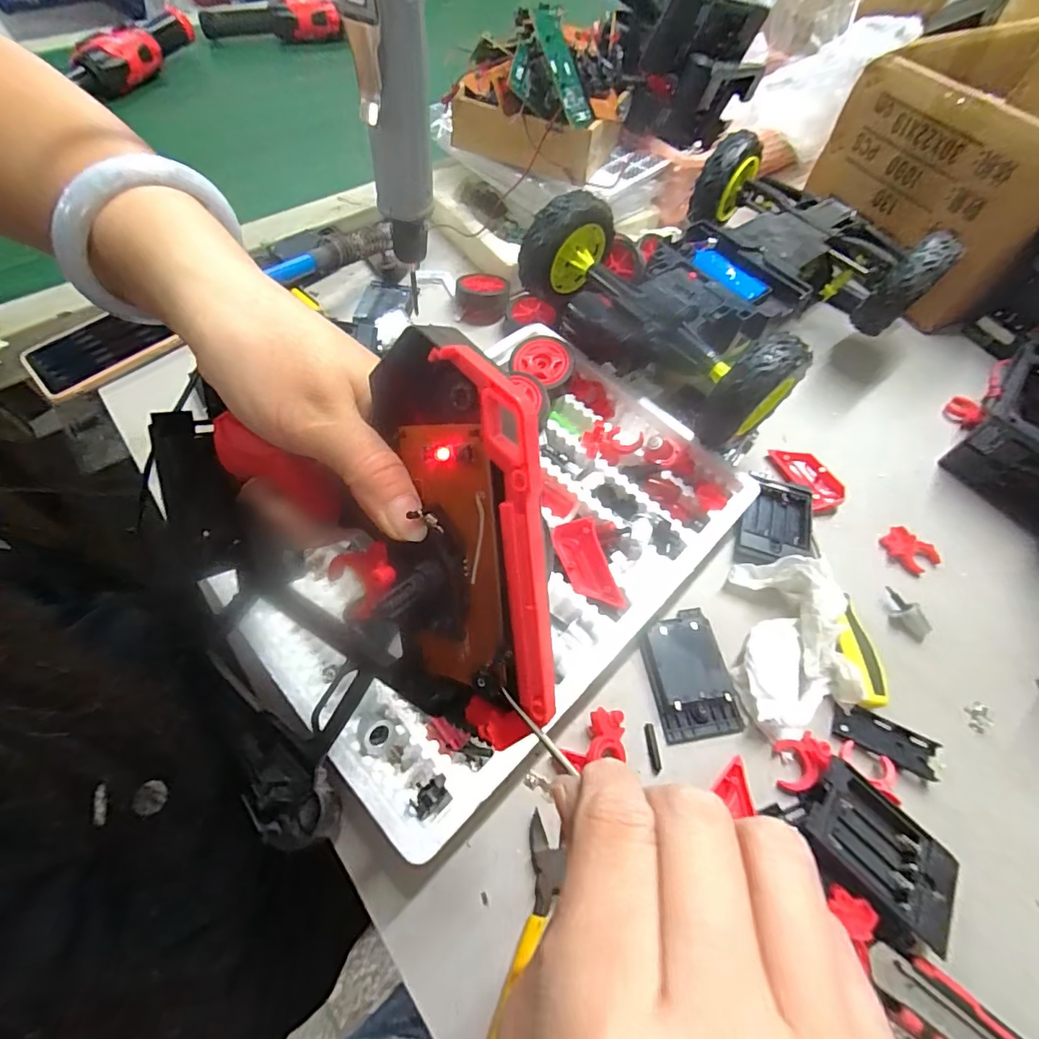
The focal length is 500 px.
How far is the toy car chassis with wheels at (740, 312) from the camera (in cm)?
46.1
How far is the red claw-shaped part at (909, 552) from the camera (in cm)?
40.7
